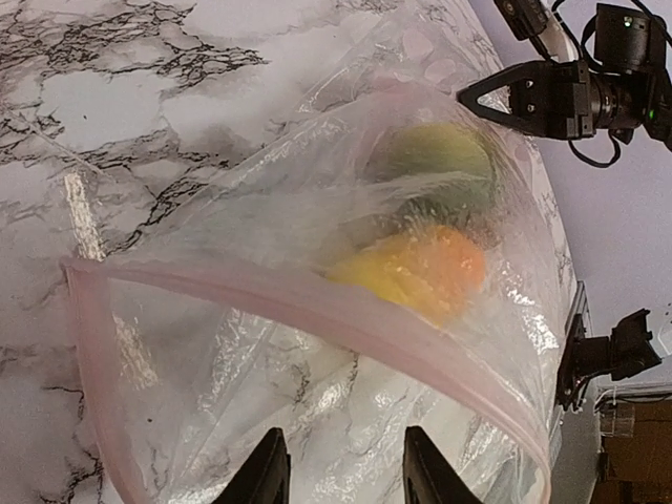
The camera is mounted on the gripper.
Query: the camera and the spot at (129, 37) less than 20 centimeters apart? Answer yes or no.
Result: Yes.
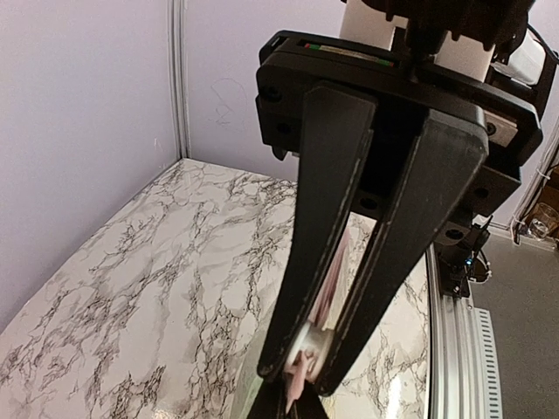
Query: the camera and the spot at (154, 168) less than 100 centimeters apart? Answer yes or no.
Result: Yes.
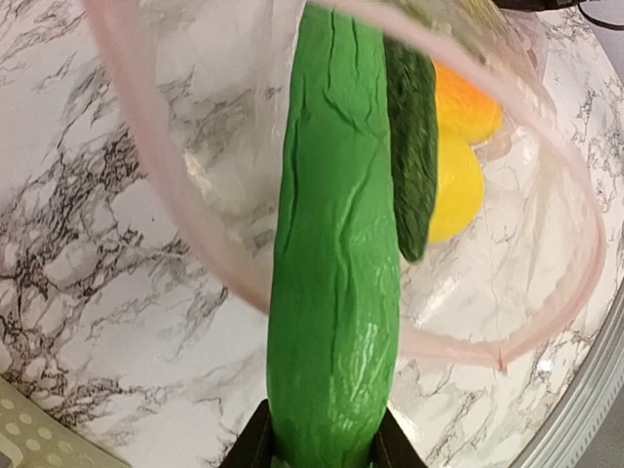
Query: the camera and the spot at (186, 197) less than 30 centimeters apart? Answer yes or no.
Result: Yes.
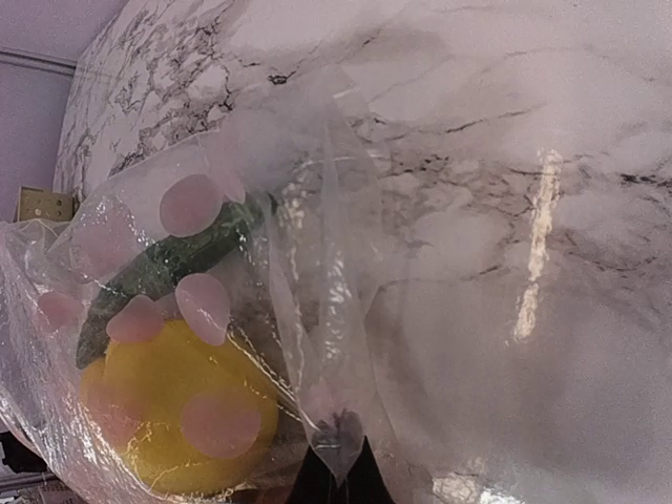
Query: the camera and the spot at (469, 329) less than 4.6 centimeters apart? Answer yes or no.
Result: No.
